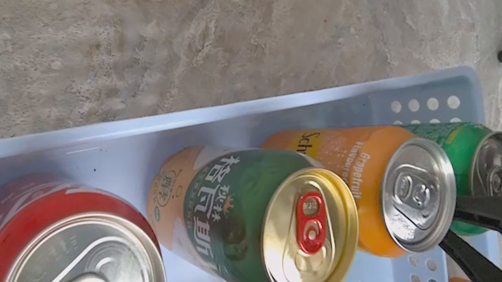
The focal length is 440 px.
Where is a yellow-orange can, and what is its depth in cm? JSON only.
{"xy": [395, 168], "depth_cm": 21.0}
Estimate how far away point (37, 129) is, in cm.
23.9
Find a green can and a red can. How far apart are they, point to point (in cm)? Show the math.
Green can: at (483, 151), depth ≈ 24.3 cm
Red can: at (63, 250), depth ≈ 13.7 cm
Gap across the image ≈ 19.8 cm
Depth gap = 24.3 - 13.7 = 10.6 cm
Distance = √(gap across the image² + depth gap²) = √(19.8² + 10.6²) = 22.5 cm
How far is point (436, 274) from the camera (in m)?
0.339
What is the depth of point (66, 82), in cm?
24.6
